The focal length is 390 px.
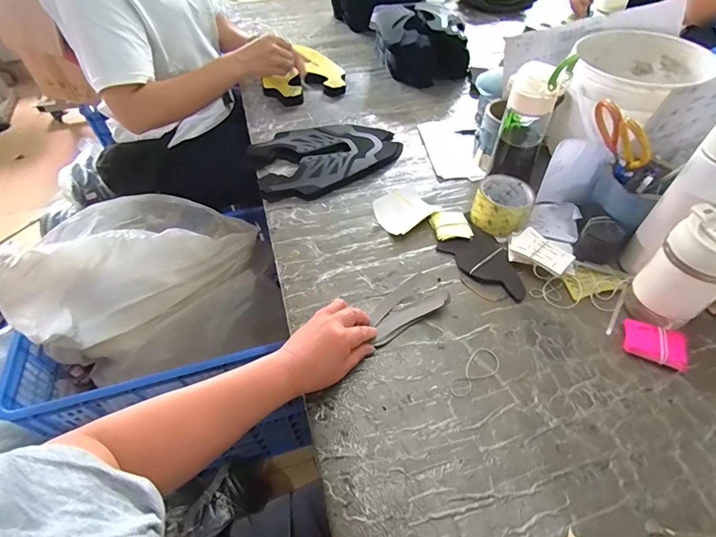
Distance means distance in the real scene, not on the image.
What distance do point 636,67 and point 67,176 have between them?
184.6 centimetres

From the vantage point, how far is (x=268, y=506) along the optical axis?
1.599 feet

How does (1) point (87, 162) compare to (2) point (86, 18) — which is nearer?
(2) point (86, 18)

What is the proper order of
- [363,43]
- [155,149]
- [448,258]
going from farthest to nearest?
[363,43] > [155,149] > [448,258]

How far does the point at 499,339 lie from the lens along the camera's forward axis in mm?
521

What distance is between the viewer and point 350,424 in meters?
0.451

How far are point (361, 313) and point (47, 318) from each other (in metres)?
0.587

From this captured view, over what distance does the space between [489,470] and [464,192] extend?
18.49 inches

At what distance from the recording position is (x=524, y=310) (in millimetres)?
550

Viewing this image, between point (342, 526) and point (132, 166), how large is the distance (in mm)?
914

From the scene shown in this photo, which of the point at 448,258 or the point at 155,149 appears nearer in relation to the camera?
the point at 448,258

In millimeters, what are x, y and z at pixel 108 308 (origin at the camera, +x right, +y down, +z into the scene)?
(-458, 73, 719)

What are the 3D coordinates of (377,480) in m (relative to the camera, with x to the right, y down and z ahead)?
(0.021, 0.224, 0.414)

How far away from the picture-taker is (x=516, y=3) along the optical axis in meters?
1.242

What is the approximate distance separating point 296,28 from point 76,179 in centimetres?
101.9

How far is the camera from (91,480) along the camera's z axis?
0.826 ft

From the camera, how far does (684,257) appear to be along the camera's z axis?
0.457 meters

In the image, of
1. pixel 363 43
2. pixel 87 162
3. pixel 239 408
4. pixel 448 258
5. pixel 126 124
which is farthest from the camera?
pixel 87 162

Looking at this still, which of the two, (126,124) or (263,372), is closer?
(263,372)

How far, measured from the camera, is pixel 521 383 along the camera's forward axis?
483 millimetres

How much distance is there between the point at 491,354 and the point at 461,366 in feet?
0.142

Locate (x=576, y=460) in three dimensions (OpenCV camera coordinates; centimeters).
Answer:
(23.9, 21.0, 42.7)

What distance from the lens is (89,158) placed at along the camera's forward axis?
1.487 metres
